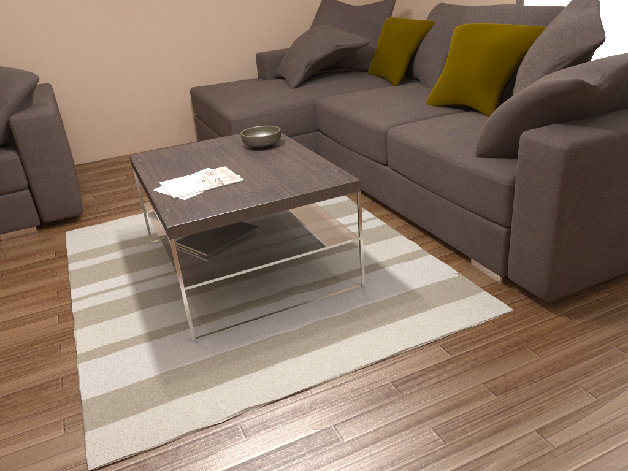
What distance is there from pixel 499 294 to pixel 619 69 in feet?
3.46

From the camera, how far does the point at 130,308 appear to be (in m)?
2.63

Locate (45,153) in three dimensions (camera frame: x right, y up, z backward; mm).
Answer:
(-1674, 515, -3393)

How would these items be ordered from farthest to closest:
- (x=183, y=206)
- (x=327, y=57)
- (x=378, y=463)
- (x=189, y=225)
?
(x=327, y=57)
(x=183, y=206)
(x=189, y=225)
(x=378, y=463)

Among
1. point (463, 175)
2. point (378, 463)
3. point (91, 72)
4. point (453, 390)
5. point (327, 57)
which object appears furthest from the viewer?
point (91, 72)

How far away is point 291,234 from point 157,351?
2.64ft

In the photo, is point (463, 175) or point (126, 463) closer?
point (126, 463)

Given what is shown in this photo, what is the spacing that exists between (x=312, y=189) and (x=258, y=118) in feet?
5.53

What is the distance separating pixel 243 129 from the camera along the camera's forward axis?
3.84 metres

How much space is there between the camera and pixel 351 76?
443 centimetres

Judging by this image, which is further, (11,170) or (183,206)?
(11,170)

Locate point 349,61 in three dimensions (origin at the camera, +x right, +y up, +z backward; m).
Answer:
(0.30, 1.46, -4.57)

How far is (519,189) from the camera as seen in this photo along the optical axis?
2.28 metres

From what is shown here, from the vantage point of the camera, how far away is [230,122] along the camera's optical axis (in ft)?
12.5

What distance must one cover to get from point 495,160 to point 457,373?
40.3 inches

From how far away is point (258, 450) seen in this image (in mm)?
1805

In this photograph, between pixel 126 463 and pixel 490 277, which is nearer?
pixel 126 463

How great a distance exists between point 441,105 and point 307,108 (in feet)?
3.40

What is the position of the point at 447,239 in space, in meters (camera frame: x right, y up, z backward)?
(0.70, -0.02, -2.86)

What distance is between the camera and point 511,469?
1.66 m

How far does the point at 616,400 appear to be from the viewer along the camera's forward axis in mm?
1875

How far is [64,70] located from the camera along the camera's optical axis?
455cm

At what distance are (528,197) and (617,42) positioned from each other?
176cm
